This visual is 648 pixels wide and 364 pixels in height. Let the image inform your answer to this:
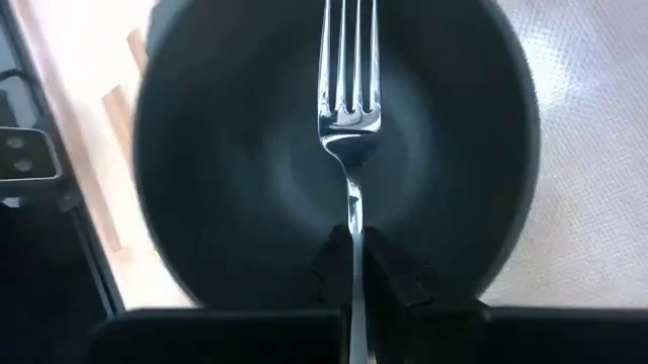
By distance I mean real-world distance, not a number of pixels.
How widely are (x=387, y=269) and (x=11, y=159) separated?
0.909 ft

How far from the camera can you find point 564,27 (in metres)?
0.146

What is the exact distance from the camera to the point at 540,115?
15.1 cm

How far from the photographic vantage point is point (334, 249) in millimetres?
86

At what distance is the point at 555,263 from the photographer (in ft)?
0.496

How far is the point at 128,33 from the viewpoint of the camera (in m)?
0.230

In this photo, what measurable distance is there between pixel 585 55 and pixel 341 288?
0.518 feet

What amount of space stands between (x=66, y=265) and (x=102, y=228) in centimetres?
5.5

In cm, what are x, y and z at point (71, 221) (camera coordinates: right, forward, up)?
(-20.3, 26.0, -3.1)

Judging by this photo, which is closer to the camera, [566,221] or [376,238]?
[376,238]

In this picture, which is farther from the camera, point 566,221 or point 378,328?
point 566,221

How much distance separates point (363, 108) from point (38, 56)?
294 mm

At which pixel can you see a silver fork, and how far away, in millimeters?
(349, 119), 121 millimeters

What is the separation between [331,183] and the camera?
17.9 cm

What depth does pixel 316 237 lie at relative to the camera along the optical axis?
0.178m

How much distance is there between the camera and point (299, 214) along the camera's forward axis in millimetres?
182

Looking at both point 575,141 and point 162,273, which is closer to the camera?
point 575,141

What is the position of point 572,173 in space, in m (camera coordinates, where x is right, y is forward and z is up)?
(0.113, 0.147, 0.004)
